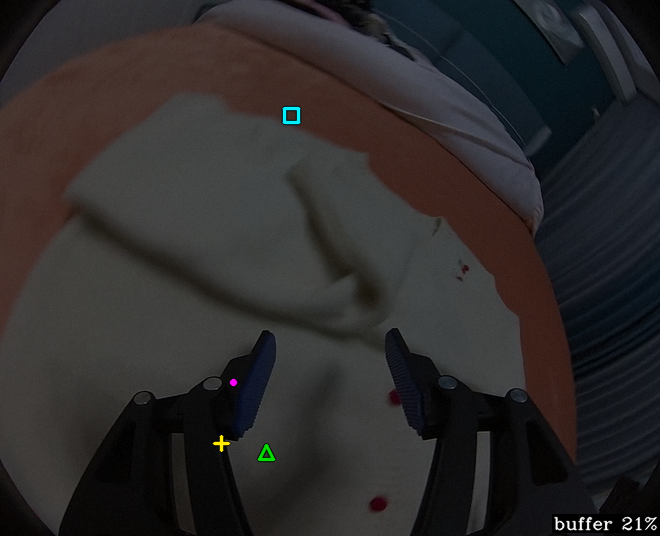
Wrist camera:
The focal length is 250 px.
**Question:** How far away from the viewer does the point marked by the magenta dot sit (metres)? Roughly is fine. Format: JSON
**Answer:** {"estimate_m": 0.08}

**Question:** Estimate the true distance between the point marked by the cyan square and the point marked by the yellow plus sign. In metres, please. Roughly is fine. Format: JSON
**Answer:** {"estimate_m": 0.37}

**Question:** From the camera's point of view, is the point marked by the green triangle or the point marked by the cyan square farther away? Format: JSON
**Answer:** {"estimate": "point marked by the cyan square"}

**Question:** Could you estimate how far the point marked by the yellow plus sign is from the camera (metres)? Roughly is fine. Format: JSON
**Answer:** {"estimate_m": 0.05}

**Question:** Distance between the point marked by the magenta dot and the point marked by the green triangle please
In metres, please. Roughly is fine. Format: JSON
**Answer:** {"estimate_m": 0.07}

